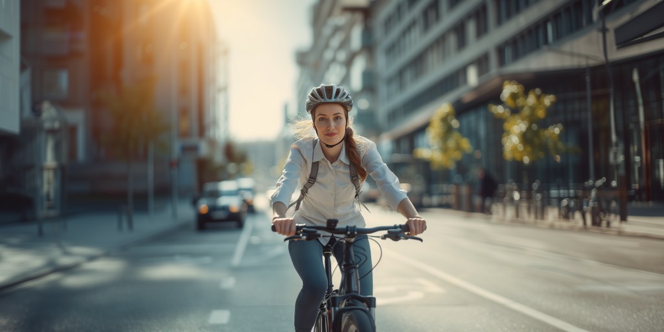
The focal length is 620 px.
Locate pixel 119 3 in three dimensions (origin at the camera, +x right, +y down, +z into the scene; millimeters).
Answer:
(-15410, -11793, 45125)

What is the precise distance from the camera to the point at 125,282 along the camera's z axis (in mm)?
9000

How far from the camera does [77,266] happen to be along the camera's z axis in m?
11.0

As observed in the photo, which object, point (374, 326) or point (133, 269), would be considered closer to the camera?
point (374, 326)

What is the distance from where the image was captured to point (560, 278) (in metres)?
8.74

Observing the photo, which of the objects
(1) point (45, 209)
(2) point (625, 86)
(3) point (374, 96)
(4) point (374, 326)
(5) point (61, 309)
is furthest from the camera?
(3) point (374, 96)

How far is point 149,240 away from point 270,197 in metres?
14.5

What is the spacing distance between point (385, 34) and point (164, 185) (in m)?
28.0

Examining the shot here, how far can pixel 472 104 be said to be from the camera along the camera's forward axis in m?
36.9

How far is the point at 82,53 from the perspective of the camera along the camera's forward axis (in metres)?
36.6

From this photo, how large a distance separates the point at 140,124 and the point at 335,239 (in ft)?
73.9

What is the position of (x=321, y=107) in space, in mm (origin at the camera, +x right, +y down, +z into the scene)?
(-65, -369, 3924)

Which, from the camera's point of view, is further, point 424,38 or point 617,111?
point 424,38

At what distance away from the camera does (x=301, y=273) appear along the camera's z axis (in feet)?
12.3

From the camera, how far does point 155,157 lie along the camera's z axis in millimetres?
34188

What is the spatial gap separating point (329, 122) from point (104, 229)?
18.0 m

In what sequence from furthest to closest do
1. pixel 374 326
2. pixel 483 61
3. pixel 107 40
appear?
pixel 107 40 > pixel 483 61 > pixel 374 326

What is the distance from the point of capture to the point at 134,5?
49.4 meters

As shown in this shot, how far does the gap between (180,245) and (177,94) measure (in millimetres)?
42251

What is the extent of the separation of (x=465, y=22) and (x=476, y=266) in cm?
3334

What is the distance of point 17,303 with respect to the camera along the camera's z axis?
7.30 meters

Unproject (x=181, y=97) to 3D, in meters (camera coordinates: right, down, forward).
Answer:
(-13.78, -6.24, 56.78)
